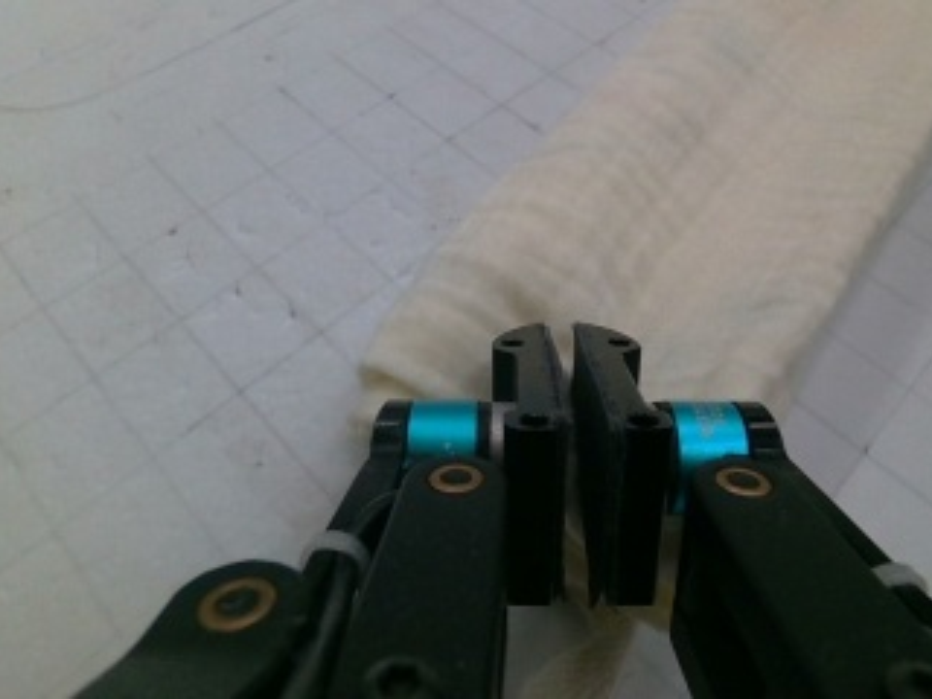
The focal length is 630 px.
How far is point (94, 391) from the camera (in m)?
0.126
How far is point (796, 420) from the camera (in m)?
0.122
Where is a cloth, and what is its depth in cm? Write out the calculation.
Location: (688, 216)
Endpoints: (548, 139), (835, 300)
Apparent span = √((835 − 548)² + (300 − 139)²) = 329 px
Real span ≈ 7.7 cm
Depth = focal length × real span ÷ apparent span = 630 × 7.7 ÷ 329 = 14.7 cm
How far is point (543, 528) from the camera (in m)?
0.077
